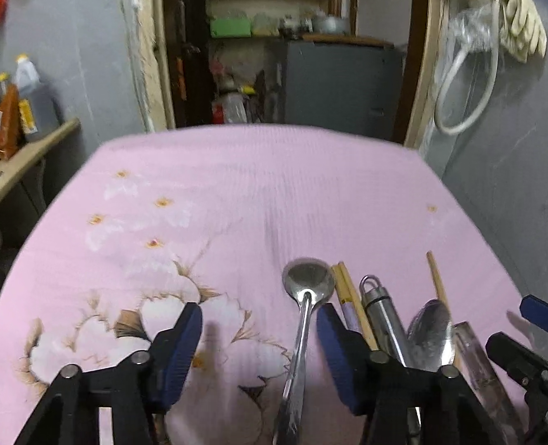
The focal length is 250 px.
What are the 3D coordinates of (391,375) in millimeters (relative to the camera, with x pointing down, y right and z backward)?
(47, 38, -64)

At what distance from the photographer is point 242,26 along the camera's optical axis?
1228 mm

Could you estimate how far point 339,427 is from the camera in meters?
0.095

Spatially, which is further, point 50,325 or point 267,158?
point 267,158

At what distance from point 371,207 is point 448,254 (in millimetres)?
85

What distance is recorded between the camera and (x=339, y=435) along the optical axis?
91 mm

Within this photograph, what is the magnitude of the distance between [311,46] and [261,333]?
3.022ft

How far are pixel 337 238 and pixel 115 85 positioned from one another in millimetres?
604

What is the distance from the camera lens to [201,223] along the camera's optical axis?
0.635 ft

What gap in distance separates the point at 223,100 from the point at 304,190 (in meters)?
1.397

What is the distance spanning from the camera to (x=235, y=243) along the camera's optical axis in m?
0.181

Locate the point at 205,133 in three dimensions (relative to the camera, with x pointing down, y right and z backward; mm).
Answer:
(-112, -84, -298)

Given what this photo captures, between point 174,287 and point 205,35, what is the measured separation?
5.074 ft

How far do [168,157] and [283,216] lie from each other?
0.490 ft

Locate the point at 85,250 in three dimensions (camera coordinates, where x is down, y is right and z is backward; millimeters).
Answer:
(20, -154, -166)

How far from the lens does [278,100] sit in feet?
3.226

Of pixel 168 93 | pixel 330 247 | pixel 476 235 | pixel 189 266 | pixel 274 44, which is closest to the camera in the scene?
pixel 189 266

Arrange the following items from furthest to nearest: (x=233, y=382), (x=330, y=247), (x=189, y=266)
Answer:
(x=330, y=247) > (x=189, y=266) > (x=233, y=382)

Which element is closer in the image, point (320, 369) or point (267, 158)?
point (320, 369)

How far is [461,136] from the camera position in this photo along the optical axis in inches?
22.19

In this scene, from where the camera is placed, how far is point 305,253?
179 millimetres

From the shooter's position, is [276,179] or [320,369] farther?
[276,179]

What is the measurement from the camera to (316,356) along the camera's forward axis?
125mm
